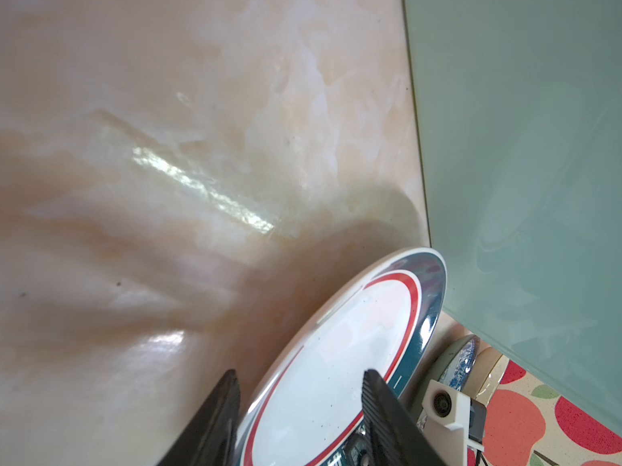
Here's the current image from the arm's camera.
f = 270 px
From this vantage point, how far off is the surface at (36, 179)? No need to be exact. Reply in plain English.
6 cm.
Would the surface at (618, 225) be farther from the viewpoint than the surface at (82, 316)?
yes
Who's farther from the camera here, the surface at (145, 100) or the surface at (455, 406)? Reply in plain English.
The surface at (455, 406) is the farther one.
depth of the surface at (40, 279)
No need to be exact. Reply in plain English.
7 cm, roughly.
What's the camera depth reading for the surface at (376, 386)? No need to be exact. Reply in plain English.
Its depth is about 8 cm.
distance from the surface at (376, 386) to the surface at (36, 179)? No need to be exact. Reply in plain English.
Roughly 10 cm in a straight line.
What distance is there between the surface at (618, 225) and the surface at (40, 279)? No need to be exact. Reply in plain English.
About 19 cm, straight-line.
